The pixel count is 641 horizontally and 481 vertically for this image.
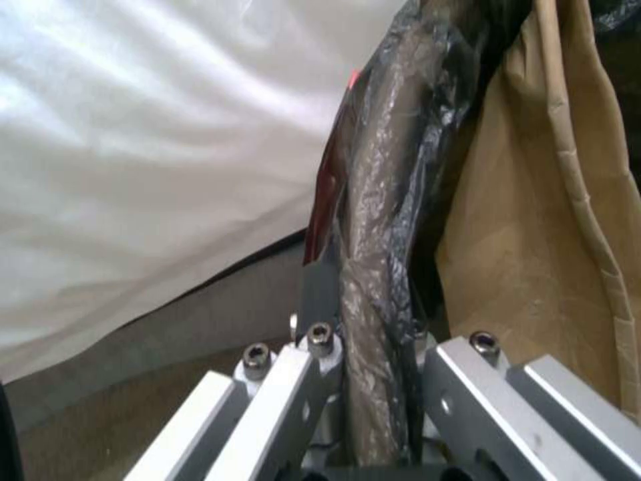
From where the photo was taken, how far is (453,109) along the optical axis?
0.404 feet

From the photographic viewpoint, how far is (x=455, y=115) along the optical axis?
0.406 ft
